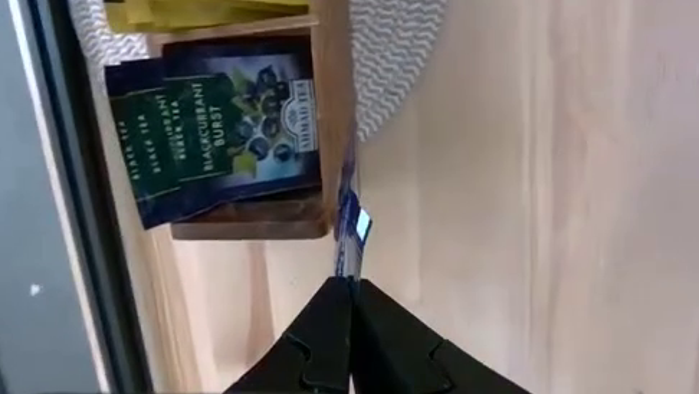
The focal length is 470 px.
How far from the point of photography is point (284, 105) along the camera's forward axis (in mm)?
206

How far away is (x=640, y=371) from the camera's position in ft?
0.800

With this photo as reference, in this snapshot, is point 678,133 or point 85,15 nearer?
point 678,133

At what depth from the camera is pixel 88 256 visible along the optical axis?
0.909 feet

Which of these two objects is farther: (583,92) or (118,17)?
(583,92)

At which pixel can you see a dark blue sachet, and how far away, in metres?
[226, 130], 0.196 metres

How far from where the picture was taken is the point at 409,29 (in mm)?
222

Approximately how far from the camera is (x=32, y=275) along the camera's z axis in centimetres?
137.2

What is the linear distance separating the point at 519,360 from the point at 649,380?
0.205 feet

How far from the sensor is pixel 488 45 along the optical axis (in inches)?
8.77

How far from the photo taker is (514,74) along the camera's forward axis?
0.223 metres

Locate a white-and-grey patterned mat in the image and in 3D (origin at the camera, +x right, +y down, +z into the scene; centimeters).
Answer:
(404, 32), at (2.5, -7.6, 22.3)

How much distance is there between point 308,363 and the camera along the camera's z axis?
0.211ft

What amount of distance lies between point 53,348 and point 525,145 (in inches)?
66.20

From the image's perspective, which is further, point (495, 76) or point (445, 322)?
point (445, 322)

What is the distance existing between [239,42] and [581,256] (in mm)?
190

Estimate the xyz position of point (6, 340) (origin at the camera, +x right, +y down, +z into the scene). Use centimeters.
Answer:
(-116.4, 48.4, 145.9)

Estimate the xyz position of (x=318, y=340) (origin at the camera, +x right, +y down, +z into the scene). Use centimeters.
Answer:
(-0.5, 2.3, 7.2)

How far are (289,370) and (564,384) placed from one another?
240 millimetres
